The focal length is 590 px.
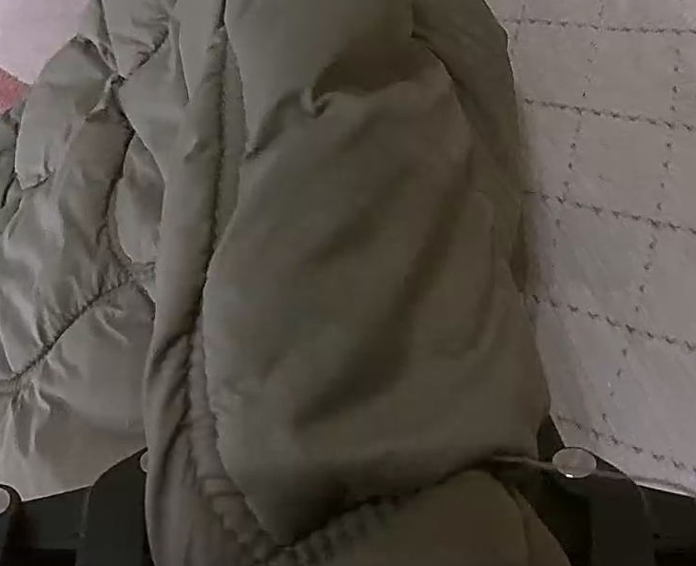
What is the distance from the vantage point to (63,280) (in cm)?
16.9

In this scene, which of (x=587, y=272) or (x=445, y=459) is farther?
(x=587, y=272)

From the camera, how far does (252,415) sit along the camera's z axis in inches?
3.12

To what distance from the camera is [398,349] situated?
87mm

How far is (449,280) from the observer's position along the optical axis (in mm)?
94

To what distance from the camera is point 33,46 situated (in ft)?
1.593

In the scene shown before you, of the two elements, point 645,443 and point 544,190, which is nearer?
point 645,443

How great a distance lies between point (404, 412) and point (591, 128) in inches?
5.96

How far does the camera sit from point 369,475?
0.247 ft

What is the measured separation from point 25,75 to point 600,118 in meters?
0.559

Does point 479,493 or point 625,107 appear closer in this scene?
point 479,493

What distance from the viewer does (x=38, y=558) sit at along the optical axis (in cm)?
6.9

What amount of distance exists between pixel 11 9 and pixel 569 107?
1.697 ft

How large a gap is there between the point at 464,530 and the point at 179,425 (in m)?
0.044

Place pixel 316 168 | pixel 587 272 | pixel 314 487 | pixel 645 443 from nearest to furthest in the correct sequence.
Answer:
pixel 314 487, pixel 316 168, pixel 645 443, pixel 587 272

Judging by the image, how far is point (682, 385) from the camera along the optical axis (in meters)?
0.153

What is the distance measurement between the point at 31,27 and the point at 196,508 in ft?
1.834

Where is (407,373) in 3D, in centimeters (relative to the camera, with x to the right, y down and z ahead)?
(0.9, 1.3, 8.5)

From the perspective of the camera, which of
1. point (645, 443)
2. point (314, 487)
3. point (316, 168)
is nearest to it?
point (314, 487)

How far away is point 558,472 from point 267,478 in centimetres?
4.2

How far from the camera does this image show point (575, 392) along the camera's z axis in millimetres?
175

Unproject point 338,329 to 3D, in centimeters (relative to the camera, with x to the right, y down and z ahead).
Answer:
(-0.1, 0.7, 8.4)

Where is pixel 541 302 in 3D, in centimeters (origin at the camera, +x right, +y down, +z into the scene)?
(6.5, 0.8, 19.0)
